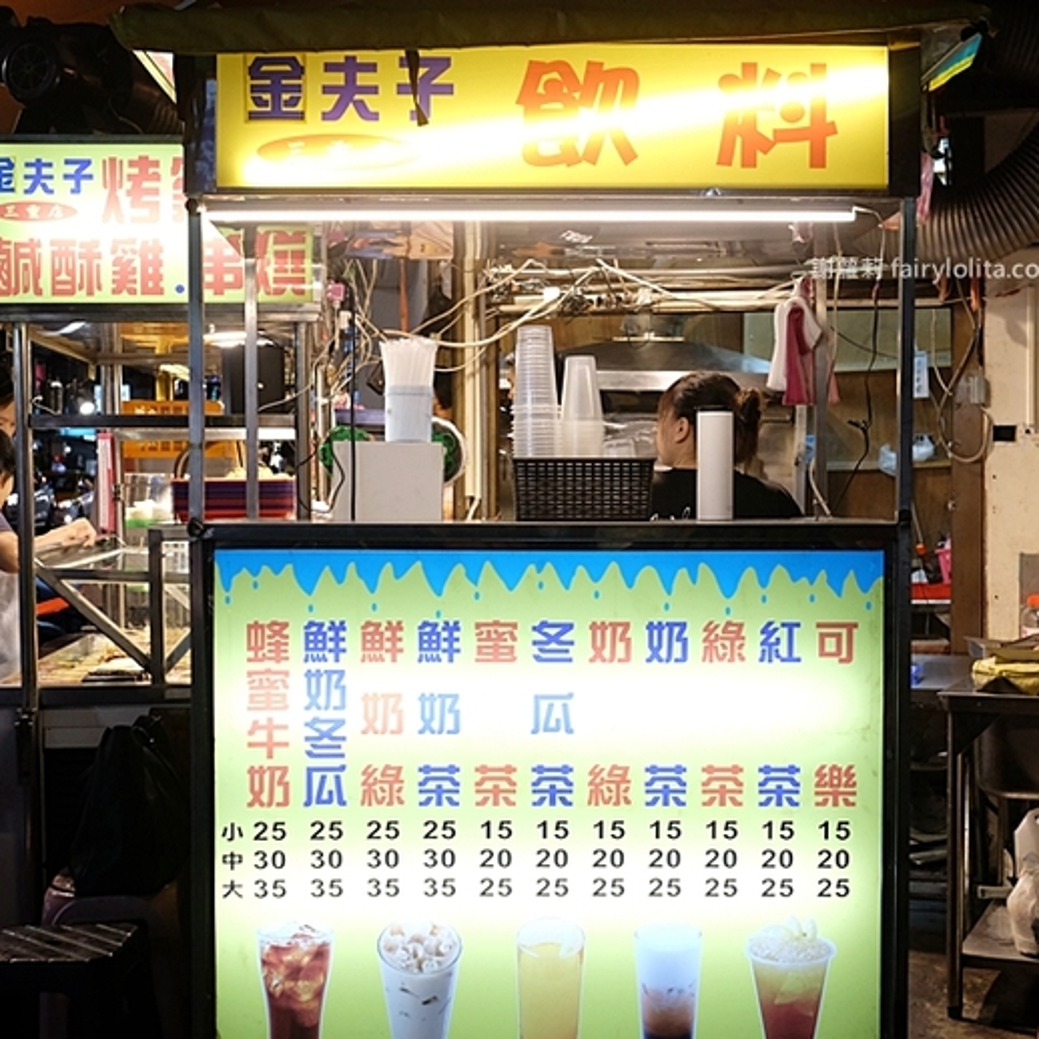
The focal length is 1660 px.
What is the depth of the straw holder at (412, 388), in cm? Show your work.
Opposite edges: (409, 336), (409, 442)
Real size ≈ 20.6 cm
Size in the image = 442 - 336 = 106 px
Depth = focal length · real size / size in the image = 1660 · 20.6 / 106 = 322.6 cm
